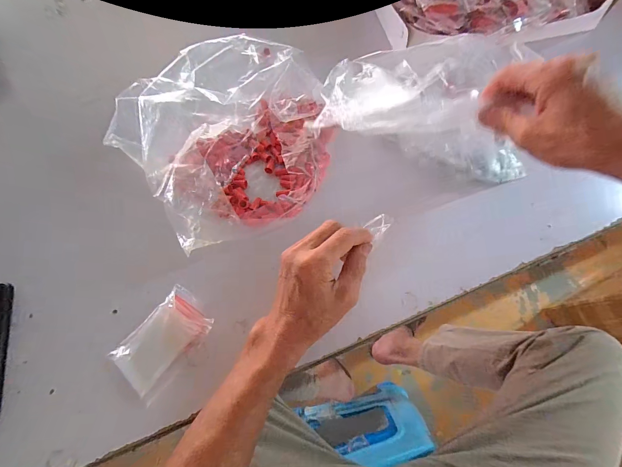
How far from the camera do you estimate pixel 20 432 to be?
0.378 m

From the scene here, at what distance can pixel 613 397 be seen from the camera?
0.427 meters

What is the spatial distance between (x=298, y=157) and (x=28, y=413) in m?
0.476

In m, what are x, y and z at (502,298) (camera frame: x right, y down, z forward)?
(0.692, 0.233, 1.069)

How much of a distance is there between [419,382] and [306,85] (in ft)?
3.241

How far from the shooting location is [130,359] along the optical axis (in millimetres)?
326

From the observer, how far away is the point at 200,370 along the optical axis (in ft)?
1.075

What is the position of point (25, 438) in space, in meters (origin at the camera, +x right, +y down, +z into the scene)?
(-0.377, 0.271, 0.390)

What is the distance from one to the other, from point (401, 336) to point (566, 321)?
0.629 meters

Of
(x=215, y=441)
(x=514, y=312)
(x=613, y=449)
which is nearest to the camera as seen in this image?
(x=215, y=441)

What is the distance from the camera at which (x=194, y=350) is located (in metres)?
0.330

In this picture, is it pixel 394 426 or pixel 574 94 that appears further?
pixel 394 426

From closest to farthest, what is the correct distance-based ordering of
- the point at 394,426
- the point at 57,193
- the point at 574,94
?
the point at 574,94
the point at 394,426
the point at 57,193

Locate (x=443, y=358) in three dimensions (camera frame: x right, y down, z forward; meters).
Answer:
(0.308, 0.290, 0.688)

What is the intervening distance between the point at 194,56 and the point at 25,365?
458 mm

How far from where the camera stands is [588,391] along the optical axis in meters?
0.426

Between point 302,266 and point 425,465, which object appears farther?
point 425,465

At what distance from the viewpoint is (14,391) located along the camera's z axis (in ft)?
1.142

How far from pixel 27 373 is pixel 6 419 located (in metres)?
0.048

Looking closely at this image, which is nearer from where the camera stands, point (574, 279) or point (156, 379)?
point (156, 379)

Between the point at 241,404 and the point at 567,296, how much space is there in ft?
4.210

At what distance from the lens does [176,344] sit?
1.078ft

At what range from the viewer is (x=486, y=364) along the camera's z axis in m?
0.589
